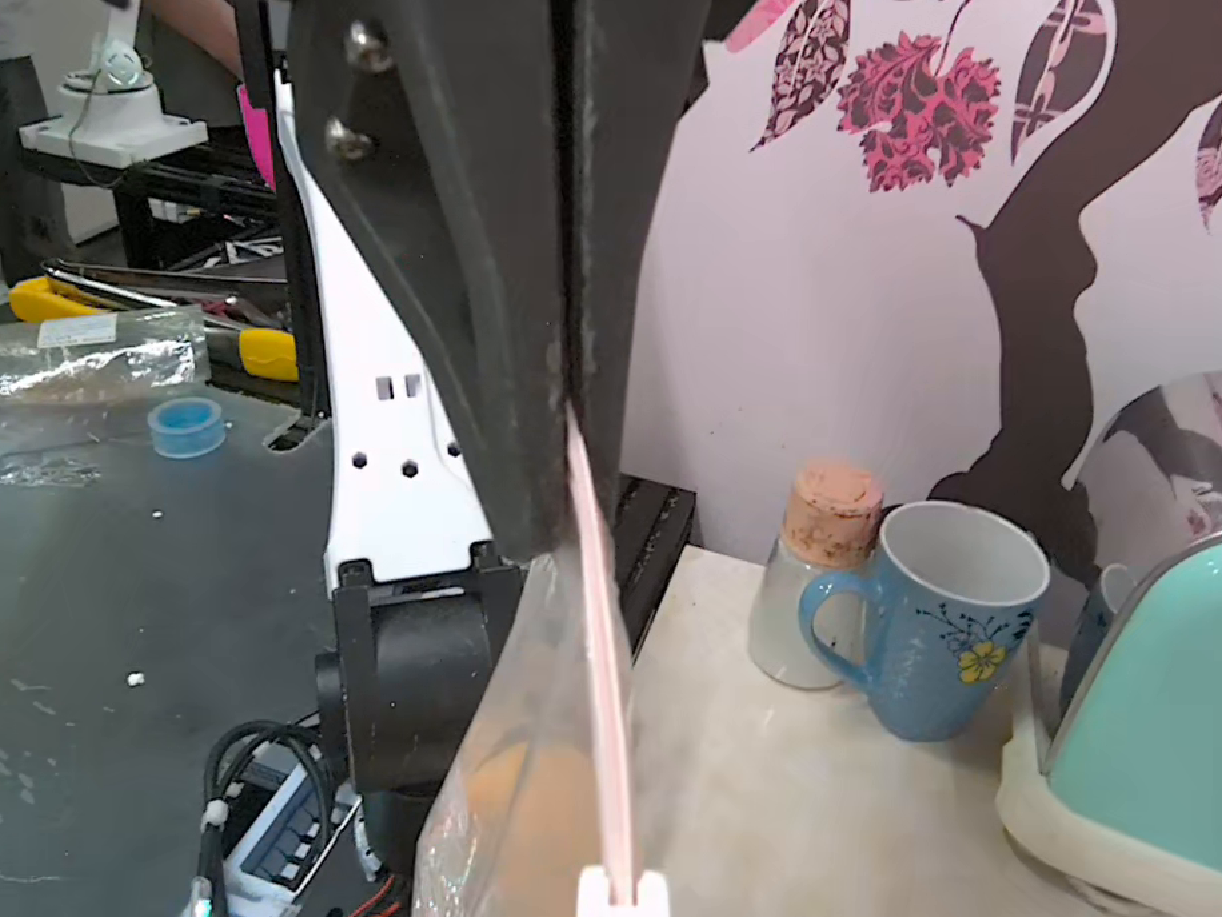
Operator: Let's figure out how wide the blue mug at <955, 581> is. Measure in centimetres. A rough figure will do.
Robot: 11 cm
